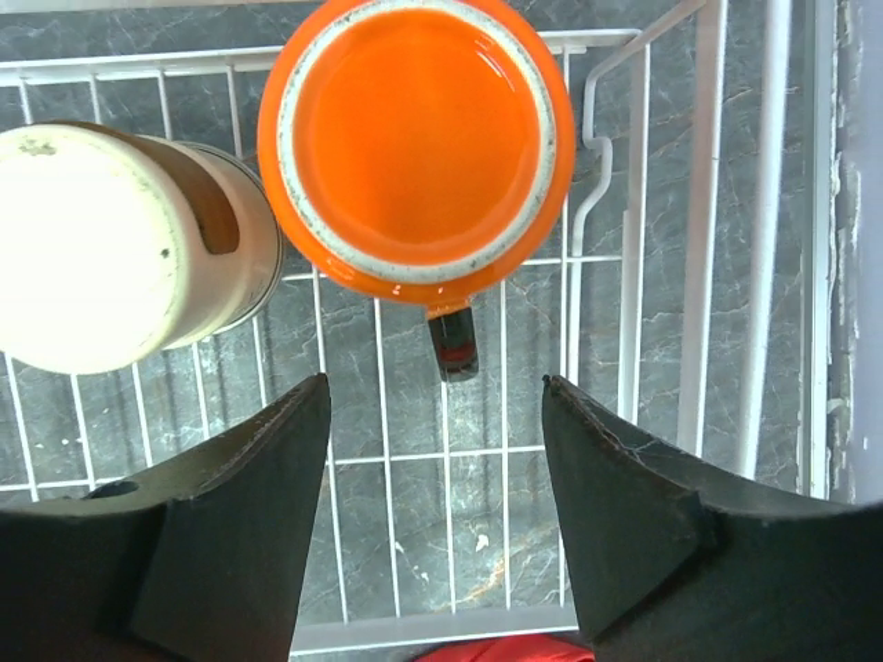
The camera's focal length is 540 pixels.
Input: The dish rack @ (145,393) sideways from the fingers: how far?
Output: Roughly 15.1 cm left.
Input: What's the straight-line gap from fingertip to the mug @ (418,144)?
Output: Distance is 6.6 cm.
Input: How far should the end effector advance along its axis to be level with the dish rack @ (145,393)?
Output: 7.0 cm.
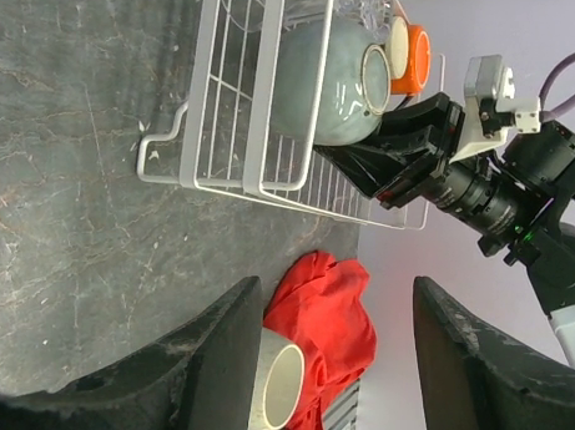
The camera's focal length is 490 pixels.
Input: The dish rack @ (220,146) sideways from the fingers: how far?
Output: Roughly 11.2 cm left.
Input: What's the straight-line gap from fingertip to the mug @ (281,360)?
Output: Distance is 33.8 cm.
Input: How far should the end effector advance along its axis to be level with the dish rack @ (220,146)?
Output: 26.9 cm.
